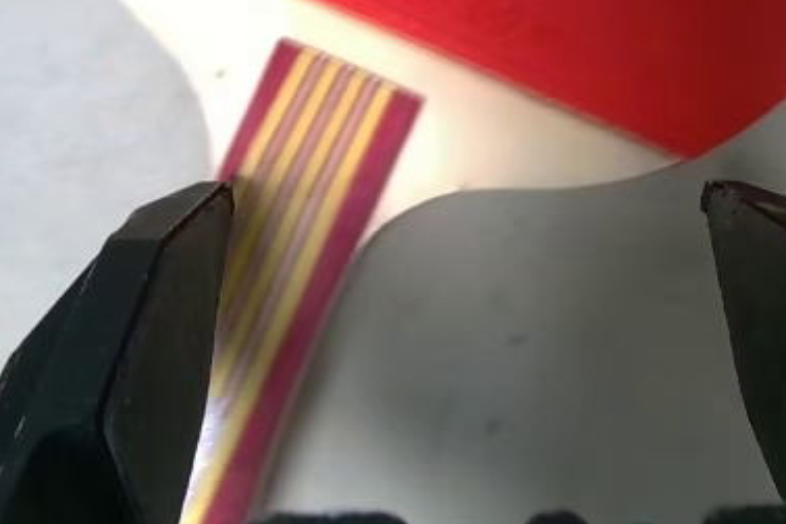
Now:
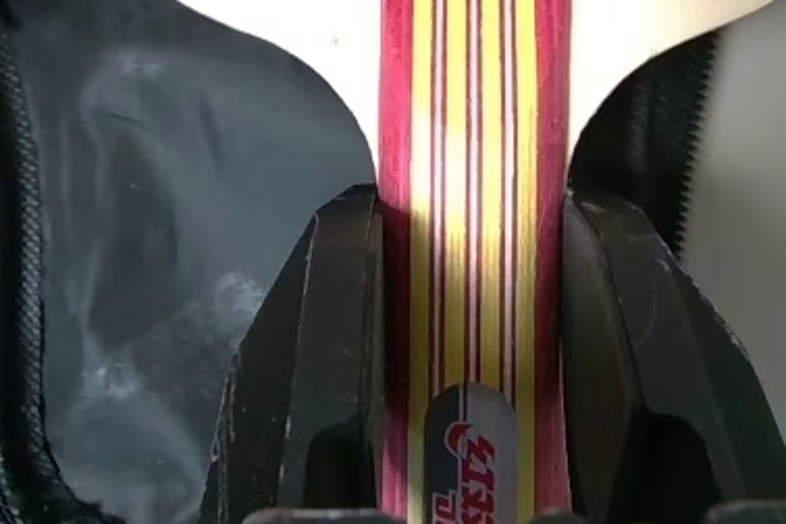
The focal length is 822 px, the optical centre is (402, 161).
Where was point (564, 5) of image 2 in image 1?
moved
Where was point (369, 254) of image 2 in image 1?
on the gripper
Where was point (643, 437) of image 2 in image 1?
on the gripper
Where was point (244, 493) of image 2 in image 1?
on the gripper
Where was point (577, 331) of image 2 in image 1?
on the gripper
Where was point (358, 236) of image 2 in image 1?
on the gripper
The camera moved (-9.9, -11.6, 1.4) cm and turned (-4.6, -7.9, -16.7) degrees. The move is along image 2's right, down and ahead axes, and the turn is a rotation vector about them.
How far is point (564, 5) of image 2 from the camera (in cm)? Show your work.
Same point in image 1: it moved, so can't triangulate
Depth by eye ≈ 11.3 cm
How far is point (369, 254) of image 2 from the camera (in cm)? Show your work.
Same point in image 1: it moves with the camera, so can't triangulate
Depth by eye ≈ 9.9 cm
